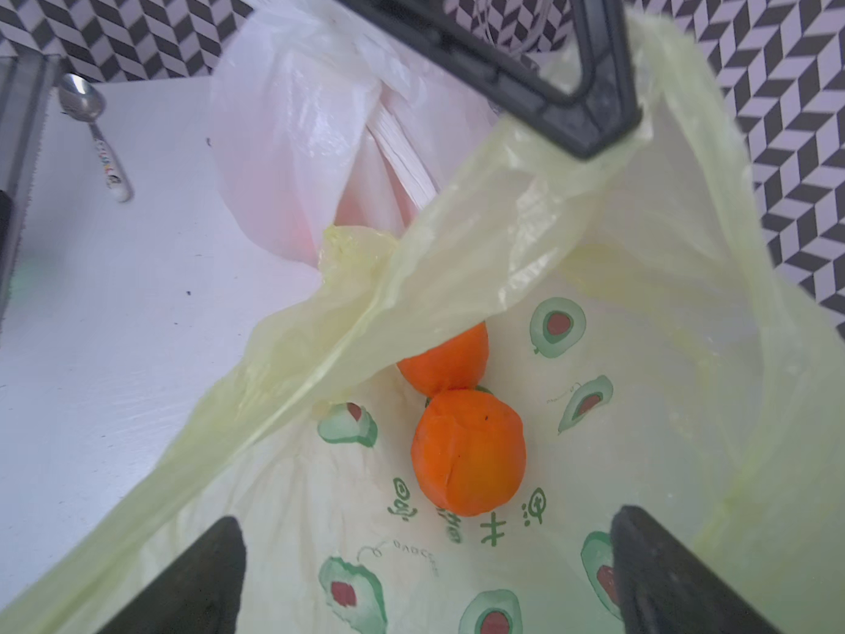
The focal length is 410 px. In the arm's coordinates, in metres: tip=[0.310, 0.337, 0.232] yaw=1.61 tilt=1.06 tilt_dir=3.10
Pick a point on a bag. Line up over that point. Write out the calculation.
Bag: at (397, 575)
Going straight down, the gripper lands at: (351, 567)
Gap right in the picture ~ 0.027 m
Gap up in the picture ~ -0.003 m
Picture right, in the arm's axes = (cos(yaw), sin(yaw)) = (cos(1.61), sin(1.61)) = (-0.039, 0.999)
Picture up, in the arm's axes = (-sin(yaw), cos(yaw)) = (-0.999, -0.039)
Move = gap right * picture right + gap up * picture up = 0.027 * (-0.039, 0.999) + (-0.003) * (-0.999, -0.039) = (0.002, 0.027) m
Goal = tip + move = (0.310, 0.337) + (0.002, 0.027) = (0.312, 0.364) m
Distance to move = sqrt(0.002**2 + 0.027**2) = 0.027 m
Lined up before the move (within 0.02 m)? 0.027 >= 0.02, so no
